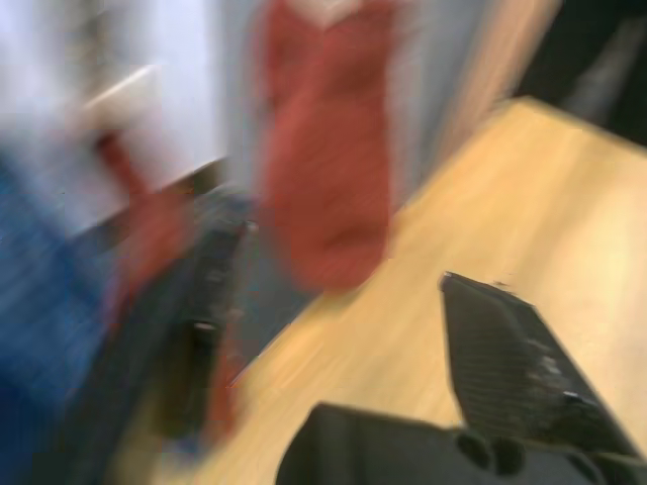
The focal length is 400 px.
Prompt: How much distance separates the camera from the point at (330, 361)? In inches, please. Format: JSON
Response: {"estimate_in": 10.1}

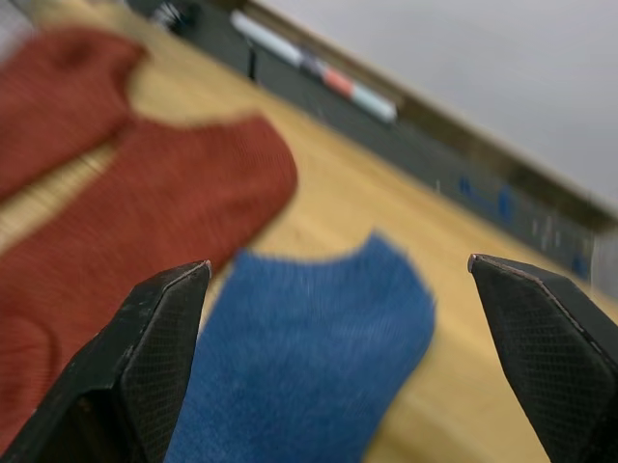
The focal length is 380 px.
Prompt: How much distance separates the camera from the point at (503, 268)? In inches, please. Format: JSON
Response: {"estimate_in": 3.5}

